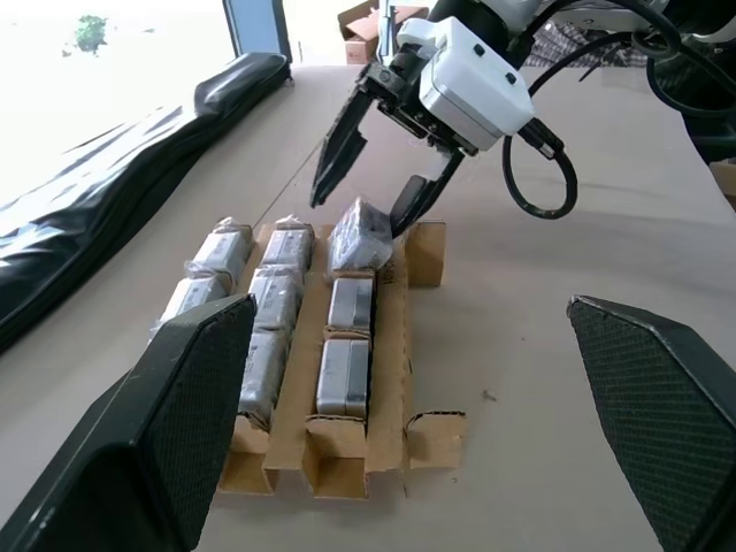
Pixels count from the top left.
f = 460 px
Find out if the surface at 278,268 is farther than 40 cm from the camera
nope
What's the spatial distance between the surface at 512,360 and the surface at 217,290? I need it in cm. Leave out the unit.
17.4
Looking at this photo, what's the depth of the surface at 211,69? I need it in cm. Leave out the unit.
63.0
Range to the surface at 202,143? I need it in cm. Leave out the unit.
48.9
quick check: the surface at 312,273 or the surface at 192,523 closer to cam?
surface at 192,523
